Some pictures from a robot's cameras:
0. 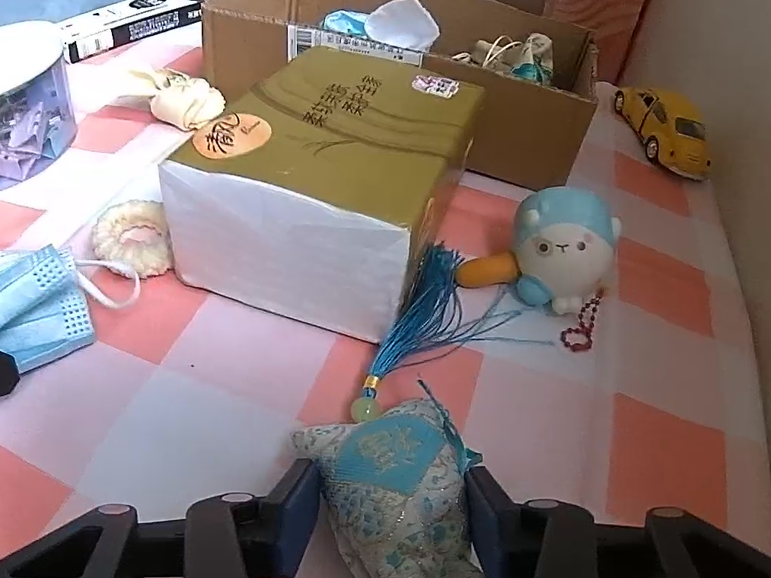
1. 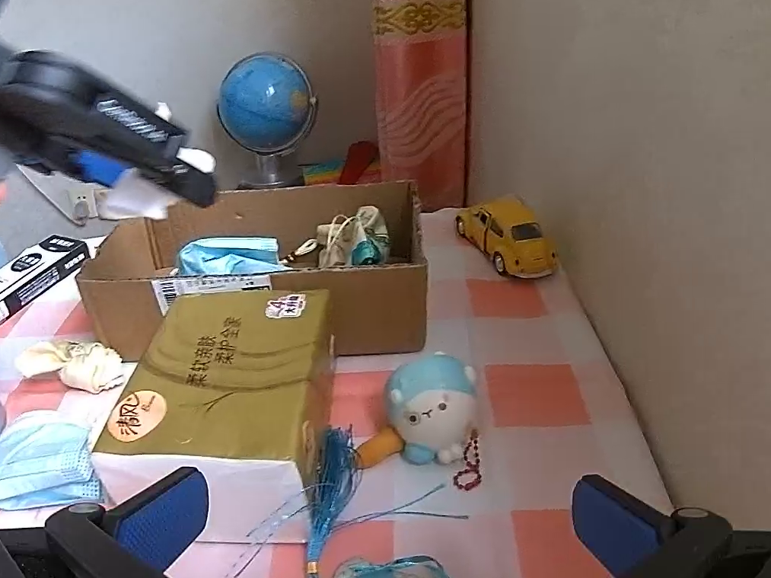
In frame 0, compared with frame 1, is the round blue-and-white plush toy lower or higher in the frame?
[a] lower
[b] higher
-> b
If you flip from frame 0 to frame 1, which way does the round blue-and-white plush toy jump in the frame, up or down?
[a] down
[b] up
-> a
